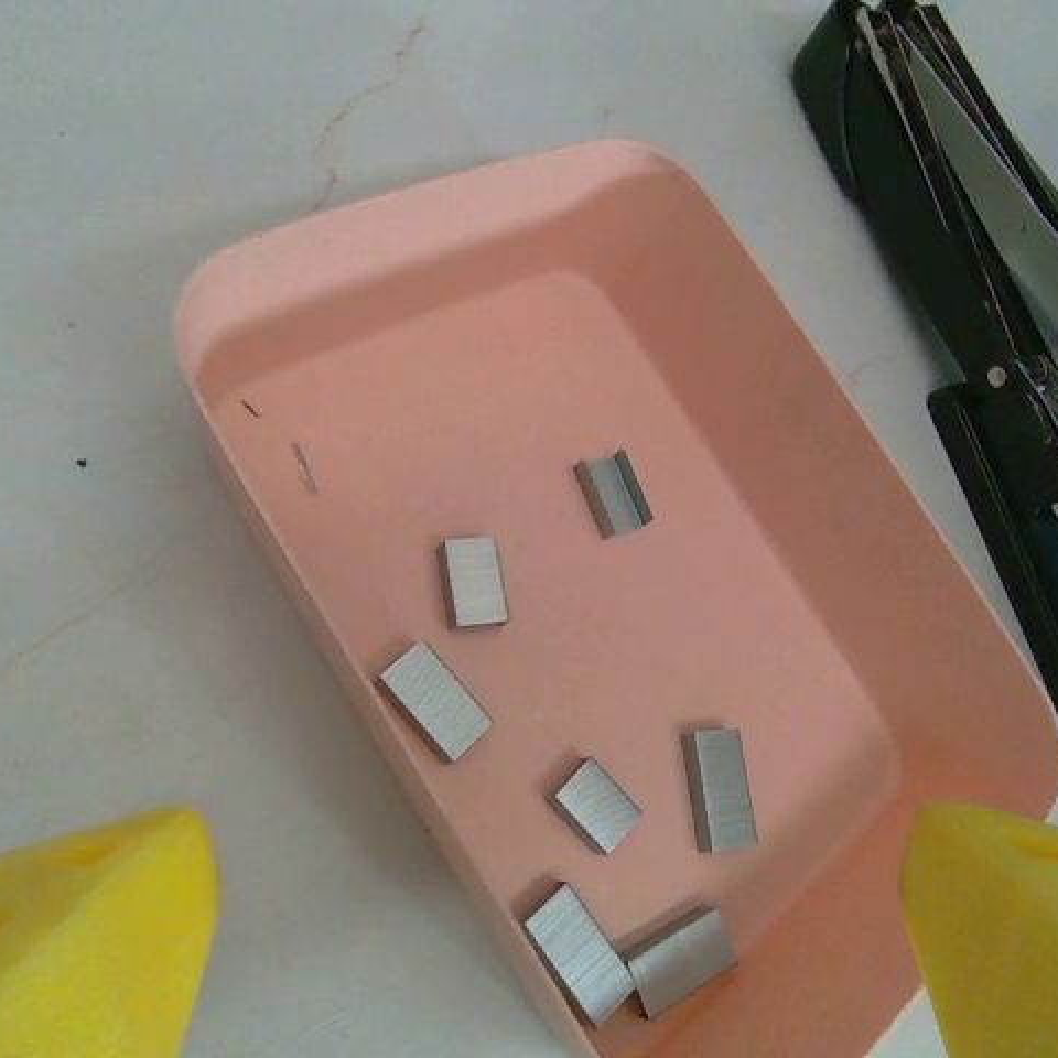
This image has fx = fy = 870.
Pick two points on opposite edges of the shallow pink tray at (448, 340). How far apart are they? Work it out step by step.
Physical span ≈ 18.2 cm
Edge pixels: (392, 195), (891, 1016)
Span in the image = √((891 - 392)² + (1016 - 195)²) = 961 px
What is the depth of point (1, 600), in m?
0.160
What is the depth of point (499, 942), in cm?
17.0
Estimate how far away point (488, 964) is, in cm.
17.1
